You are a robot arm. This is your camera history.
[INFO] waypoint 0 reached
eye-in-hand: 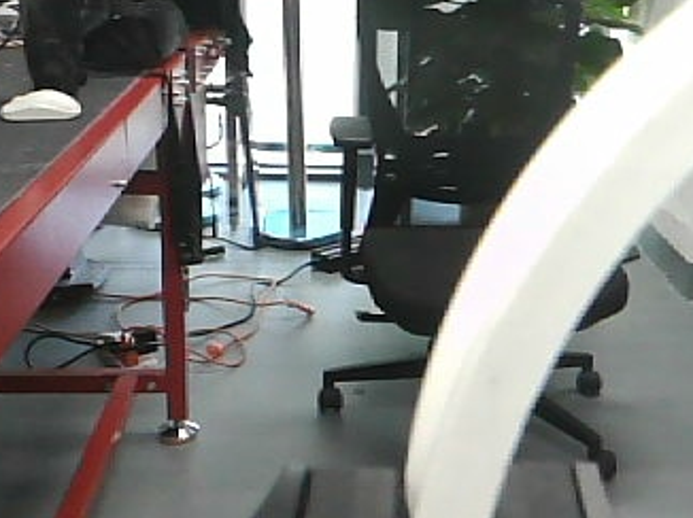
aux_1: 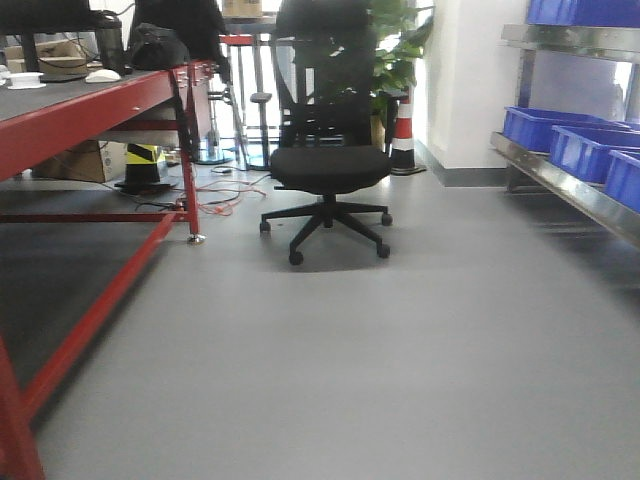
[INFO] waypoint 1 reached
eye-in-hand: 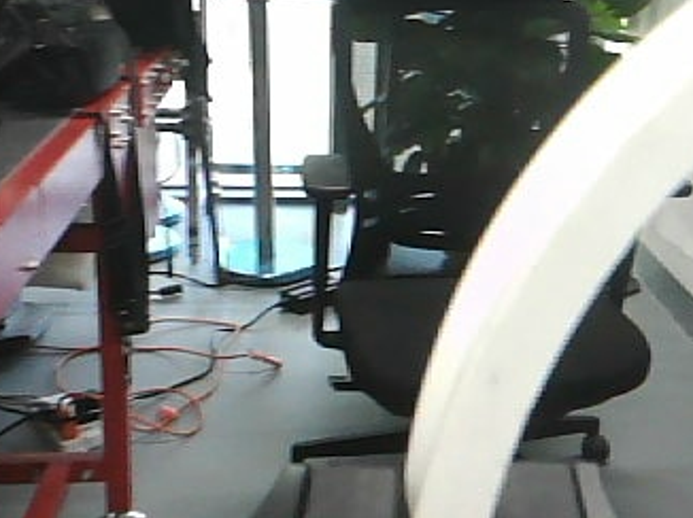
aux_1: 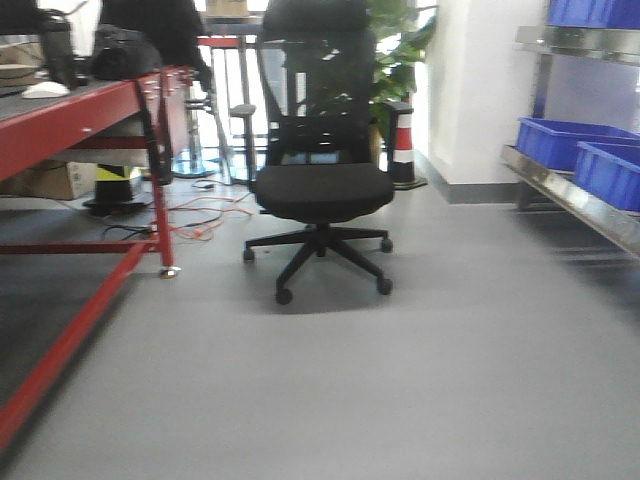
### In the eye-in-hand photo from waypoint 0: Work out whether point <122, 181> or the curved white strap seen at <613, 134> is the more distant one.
Point <122, 181>

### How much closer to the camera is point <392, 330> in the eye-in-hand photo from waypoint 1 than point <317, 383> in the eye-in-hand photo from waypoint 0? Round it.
0.7 meters

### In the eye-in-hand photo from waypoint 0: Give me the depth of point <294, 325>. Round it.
2.7 meters

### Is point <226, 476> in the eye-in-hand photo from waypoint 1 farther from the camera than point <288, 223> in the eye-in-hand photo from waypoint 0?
Nope

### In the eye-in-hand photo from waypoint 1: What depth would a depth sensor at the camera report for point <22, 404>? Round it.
2.2 meters

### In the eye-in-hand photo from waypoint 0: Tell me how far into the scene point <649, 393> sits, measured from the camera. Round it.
2.4 meters

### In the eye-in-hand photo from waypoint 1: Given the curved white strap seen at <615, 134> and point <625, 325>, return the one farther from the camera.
Point <625, 325>

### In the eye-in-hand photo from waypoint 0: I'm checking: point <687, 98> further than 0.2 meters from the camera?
Nope

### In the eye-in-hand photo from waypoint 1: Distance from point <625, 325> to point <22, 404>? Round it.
1.2 meters

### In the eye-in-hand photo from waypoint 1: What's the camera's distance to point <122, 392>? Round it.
1.8 meters

